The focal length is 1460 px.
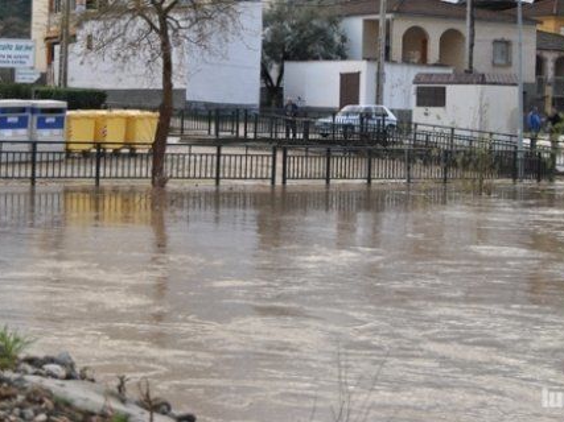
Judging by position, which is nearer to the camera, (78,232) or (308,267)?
(308,267)

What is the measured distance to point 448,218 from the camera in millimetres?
26191

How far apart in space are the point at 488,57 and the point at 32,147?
52096mm

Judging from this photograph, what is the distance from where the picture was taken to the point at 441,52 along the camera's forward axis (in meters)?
79.8

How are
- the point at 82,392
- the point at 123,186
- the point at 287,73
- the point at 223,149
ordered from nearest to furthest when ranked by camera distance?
the point at 82,392 < the point at 123,186 < the point at 223,149 < the point at 287,73

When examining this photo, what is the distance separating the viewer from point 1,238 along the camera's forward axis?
1986 centimetres

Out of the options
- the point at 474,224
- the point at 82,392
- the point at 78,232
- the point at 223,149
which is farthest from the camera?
the point at 223,149

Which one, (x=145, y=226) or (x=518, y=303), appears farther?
(x=145, y=226)

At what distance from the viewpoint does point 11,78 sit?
235 feet

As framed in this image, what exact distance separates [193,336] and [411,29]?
6636 cm

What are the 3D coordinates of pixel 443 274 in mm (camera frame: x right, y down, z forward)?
(1906, 758, 17359)

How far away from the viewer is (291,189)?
32.4 meters

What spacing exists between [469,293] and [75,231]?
741 centimetres

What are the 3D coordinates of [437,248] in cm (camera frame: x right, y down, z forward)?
(218, 53, 2050)

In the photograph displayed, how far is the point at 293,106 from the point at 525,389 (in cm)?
5205

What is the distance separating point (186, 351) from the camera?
11674mm

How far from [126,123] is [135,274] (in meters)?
25.7

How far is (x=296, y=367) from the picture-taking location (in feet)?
36.8

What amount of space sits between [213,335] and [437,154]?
81.7 feet

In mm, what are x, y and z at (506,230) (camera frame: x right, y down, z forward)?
(3679, 314, 24094)

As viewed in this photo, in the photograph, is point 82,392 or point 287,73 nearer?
point 82,392

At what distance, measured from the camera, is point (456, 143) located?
156ft

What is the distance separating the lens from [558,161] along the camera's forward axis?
4328cm
